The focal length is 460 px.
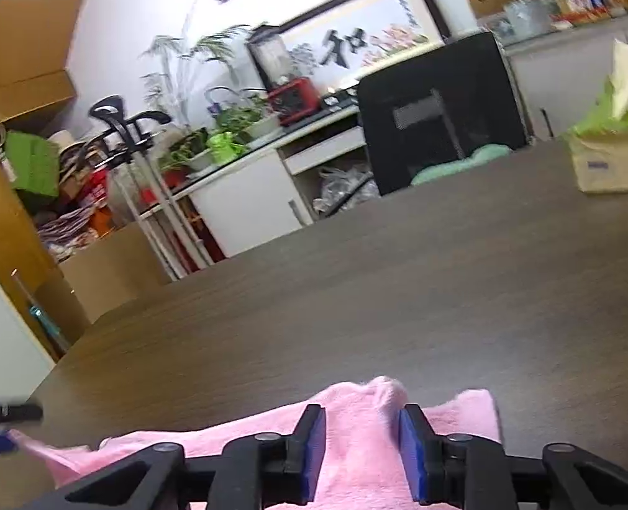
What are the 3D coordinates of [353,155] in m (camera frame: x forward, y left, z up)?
(1.651, -0.138, 0.362)

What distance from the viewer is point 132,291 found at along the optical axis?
69.94 inches

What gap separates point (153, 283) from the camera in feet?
6.168

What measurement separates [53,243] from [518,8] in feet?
7.040

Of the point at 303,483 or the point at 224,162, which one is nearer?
the point at 303,483

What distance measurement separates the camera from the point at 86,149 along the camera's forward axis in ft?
4.798

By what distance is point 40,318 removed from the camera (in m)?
1.348

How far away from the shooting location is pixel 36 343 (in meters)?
1.302

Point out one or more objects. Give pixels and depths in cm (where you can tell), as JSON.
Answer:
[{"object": "pink towel", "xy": [360, 463]}, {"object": "dark wooden tabletop", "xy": [503, 289], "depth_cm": 28.0}]

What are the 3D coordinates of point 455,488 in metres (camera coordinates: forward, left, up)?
(0.083, -0.028, -0.047)

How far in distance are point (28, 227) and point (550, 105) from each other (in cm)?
213.3

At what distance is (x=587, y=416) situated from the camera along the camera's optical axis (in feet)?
0.537

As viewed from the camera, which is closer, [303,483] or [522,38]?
[303,483]

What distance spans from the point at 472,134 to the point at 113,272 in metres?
1.401

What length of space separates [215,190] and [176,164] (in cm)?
25.4

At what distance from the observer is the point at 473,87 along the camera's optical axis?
3.111 feet

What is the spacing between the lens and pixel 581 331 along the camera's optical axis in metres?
0.209

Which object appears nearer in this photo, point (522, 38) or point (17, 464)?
point (17, 464)
